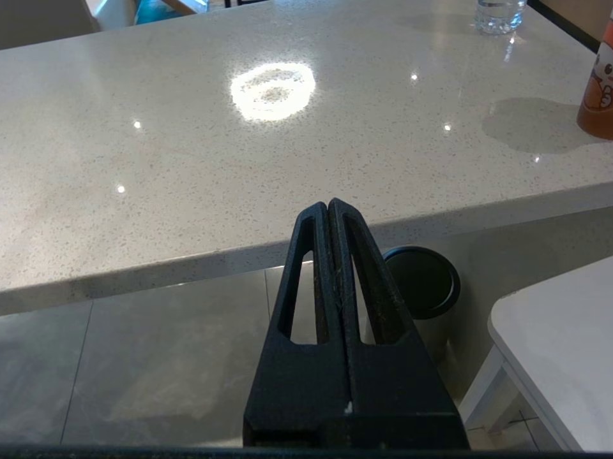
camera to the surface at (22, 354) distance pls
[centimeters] It's roughly 125.4cm from the lens.
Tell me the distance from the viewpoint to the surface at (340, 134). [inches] Maybe 18.9in.
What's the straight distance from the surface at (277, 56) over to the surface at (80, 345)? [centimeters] ~111.8cm
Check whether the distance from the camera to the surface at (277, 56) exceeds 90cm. No.
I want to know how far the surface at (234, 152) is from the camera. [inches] Maybe 18.8in.
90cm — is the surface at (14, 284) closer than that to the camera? Yes.
